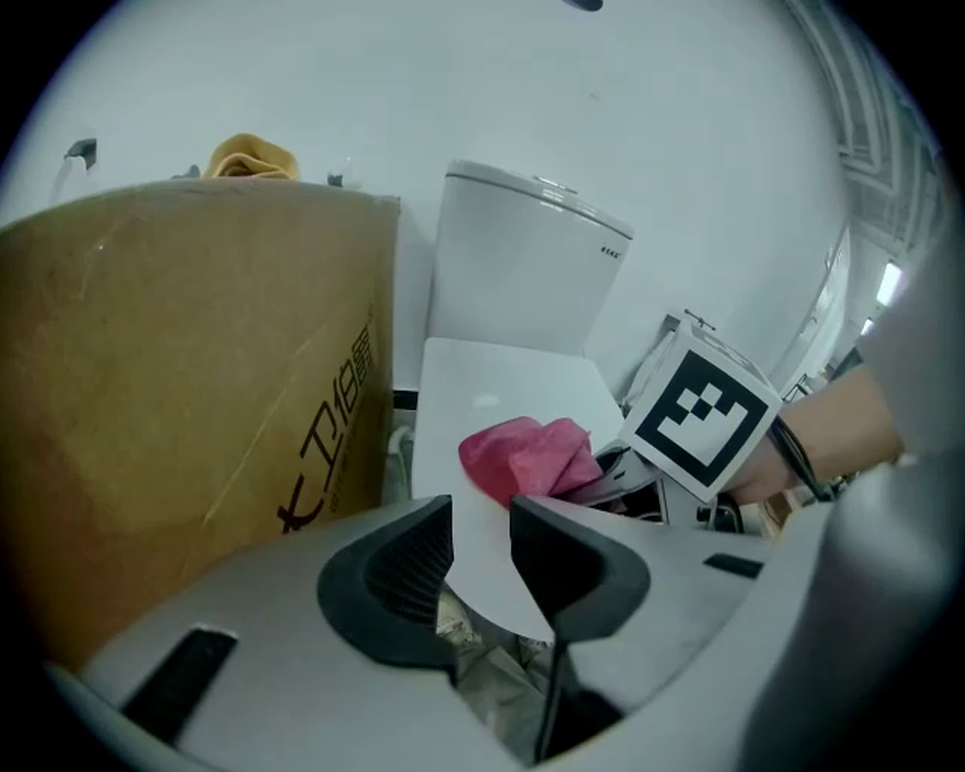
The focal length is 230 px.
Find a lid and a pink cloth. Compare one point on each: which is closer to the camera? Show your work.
Lid: pixel (540, 189), depth ≈ 28.3 cm
Pink cloth: pixel (514, 457), depth ≈ 19.9 cm
Compare the depths: 19.9 < 28.3
Answer: pink cloth
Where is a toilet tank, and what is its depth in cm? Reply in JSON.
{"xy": [528, 258], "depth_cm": 35.8}
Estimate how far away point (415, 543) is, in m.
0.080
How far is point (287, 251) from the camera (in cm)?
11.7
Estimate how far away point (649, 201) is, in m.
0.459
